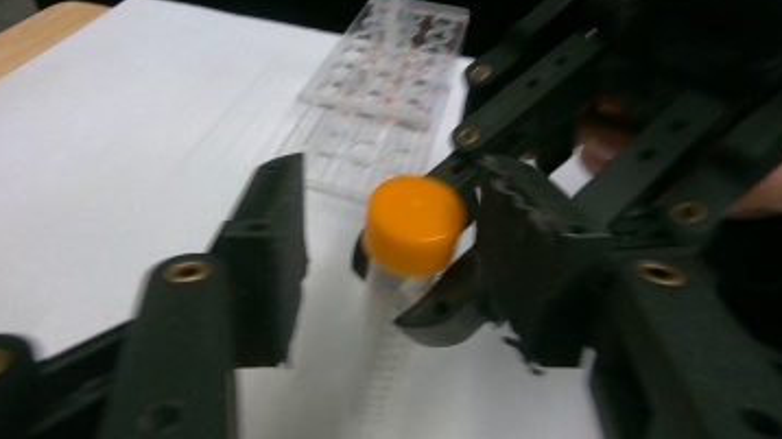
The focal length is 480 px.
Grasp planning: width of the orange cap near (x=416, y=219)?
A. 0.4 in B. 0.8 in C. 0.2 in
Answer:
B. 0.8 in
